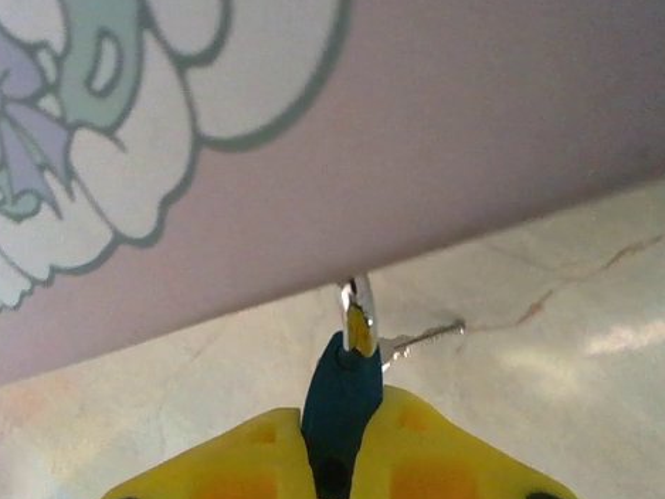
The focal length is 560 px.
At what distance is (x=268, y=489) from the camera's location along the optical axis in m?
0.072

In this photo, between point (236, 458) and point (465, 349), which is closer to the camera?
point (236, 458)

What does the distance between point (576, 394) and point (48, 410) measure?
12.24 inches

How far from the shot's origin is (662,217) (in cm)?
9.5

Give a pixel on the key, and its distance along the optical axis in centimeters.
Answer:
(430,335), 13.5 centimeters

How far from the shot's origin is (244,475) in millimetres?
72

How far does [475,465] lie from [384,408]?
0.020 meters

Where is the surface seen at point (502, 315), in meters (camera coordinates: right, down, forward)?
(0.037, 0.014, 0.122)

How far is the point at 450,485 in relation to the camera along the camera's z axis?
0.072 metres

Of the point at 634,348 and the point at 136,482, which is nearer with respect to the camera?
the point at 136,482

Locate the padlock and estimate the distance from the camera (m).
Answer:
(342, 407), 0.087 m

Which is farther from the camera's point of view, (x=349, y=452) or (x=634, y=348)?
(x=634, y=348)

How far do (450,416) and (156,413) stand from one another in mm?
150

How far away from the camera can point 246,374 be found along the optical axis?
0.627 feet

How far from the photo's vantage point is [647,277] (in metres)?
0.101

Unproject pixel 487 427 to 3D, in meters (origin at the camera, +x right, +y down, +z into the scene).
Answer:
(0.038, 0.044, 0.141)

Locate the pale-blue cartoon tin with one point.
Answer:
(301, 67)

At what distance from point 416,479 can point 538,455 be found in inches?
3.06

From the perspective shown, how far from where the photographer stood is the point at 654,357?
4.27 inches

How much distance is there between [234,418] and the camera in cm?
21.0
